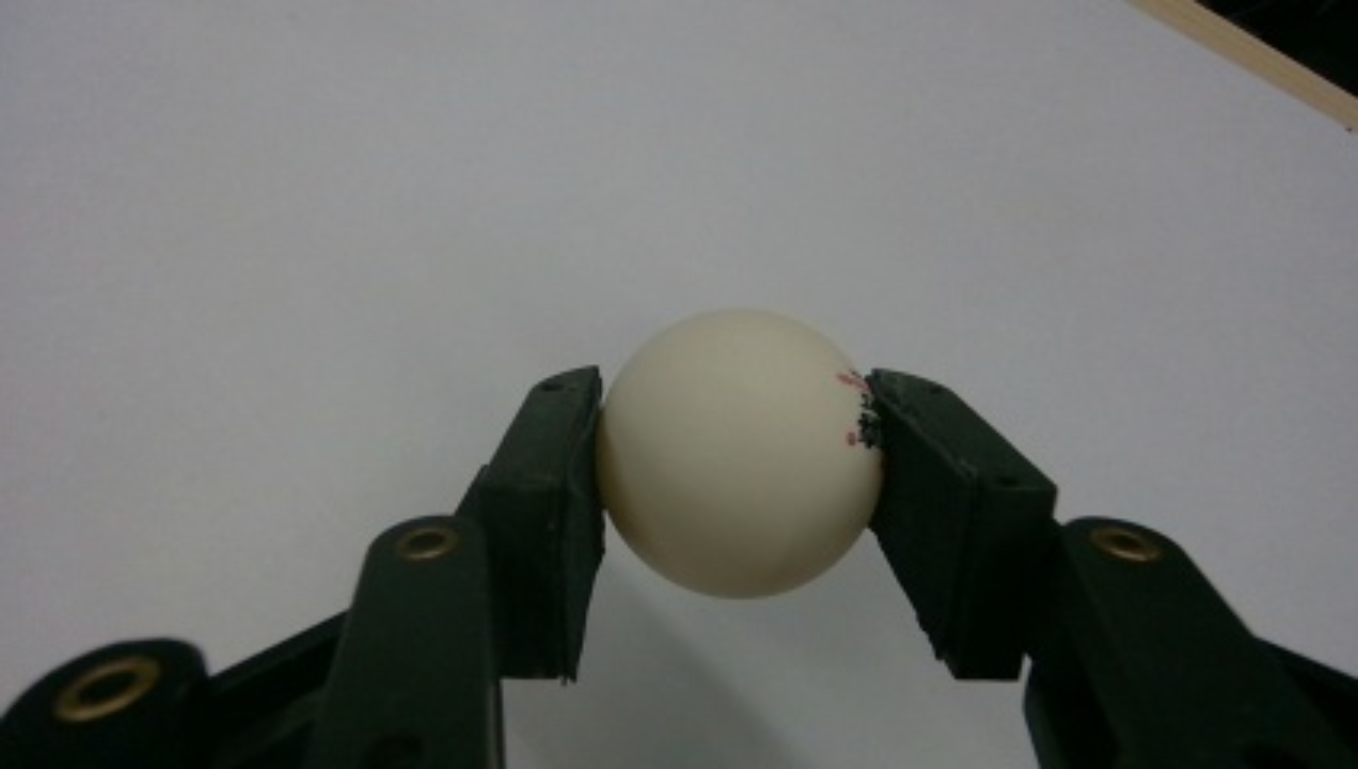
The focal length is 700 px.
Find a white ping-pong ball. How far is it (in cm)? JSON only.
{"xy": [738, 424], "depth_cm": 8.1}
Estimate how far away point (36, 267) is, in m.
0.165
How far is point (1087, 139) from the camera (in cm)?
25.4
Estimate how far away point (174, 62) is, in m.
0.204
